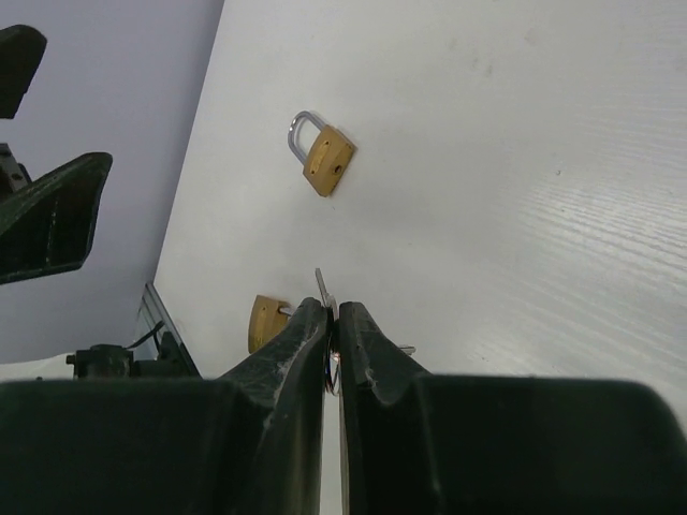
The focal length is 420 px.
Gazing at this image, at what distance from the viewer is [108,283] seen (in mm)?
834

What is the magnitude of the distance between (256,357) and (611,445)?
7.0 cm

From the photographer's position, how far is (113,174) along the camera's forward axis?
2.523 feet

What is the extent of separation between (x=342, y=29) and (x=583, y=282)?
34.9 cm

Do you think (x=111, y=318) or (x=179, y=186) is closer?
(x=179, y=186)

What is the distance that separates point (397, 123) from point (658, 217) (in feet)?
0.672

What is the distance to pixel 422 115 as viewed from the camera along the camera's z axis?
330mm

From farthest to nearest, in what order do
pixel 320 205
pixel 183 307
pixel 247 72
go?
pixel 183 307
pixel 247 72
pixel 320 205

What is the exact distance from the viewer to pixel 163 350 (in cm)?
69.1

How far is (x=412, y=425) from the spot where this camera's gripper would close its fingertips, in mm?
115

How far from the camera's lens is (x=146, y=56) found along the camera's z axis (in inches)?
28.74

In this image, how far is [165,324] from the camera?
0.724 meters

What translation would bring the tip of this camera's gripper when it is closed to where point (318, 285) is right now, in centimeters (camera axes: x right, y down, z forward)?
(-1.9, 1.1, 25.2)

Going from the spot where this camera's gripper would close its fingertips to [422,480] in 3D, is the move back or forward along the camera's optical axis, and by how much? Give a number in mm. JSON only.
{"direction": "back", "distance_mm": 117}

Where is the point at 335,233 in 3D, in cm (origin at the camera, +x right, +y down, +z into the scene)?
(-0.5, -2.0, 39.6)

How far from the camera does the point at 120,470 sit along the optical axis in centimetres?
2.9

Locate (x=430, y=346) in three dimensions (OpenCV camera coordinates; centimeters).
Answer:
(6.3, 6.4, 29.3)

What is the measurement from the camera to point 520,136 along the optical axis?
0.263 meters

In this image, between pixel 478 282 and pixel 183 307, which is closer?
pixel 478 282

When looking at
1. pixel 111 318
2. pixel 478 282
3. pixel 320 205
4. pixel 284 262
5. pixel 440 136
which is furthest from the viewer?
pixel 111 318

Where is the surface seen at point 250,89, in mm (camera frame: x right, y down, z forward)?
(-128, -233, 594)

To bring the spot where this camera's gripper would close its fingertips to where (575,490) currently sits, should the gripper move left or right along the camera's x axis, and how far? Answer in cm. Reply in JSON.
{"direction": "right", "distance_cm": 1.9}

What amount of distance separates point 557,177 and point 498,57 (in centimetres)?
10.0

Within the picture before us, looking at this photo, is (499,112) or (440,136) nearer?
(499,112)

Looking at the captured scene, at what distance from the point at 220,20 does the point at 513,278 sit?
0.725 meters

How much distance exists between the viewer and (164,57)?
746 mm

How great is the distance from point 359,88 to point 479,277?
22.6 cm
